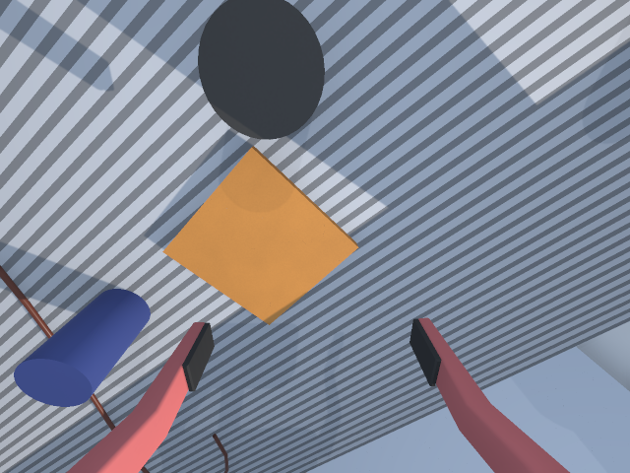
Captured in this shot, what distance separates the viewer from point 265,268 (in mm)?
145

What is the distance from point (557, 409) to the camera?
1.301ft

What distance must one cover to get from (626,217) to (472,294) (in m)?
0.090

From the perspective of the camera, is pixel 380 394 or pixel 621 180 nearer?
pixel 621 180

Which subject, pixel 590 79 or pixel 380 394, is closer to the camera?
pixel 590 79

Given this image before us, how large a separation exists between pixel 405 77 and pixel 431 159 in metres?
0.039

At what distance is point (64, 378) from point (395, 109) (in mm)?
188

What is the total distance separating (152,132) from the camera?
12.0 centimetres

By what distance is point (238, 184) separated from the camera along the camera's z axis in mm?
125

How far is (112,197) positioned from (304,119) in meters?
0.112

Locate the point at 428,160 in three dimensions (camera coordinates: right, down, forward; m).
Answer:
(0.056, -0.038, 0.130)

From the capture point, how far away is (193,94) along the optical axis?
0.376 ft

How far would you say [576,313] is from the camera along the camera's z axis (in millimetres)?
175

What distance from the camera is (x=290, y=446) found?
0.738 feet

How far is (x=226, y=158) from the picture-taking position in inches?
4.96

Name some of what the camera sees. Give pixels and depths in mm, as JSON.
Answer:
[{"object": "tile", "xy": [261, 239], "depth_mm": 138}, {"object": "cylinder", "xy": [261, 67], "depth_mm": 75}]

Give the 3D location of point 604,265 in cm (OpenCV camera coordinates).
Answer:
(17.7, 1.8, 16.0)

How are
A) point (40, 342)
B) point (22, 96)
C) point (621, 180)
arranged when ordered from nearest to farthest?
point (22, 96) → point (621, 180) → point (40, 342)
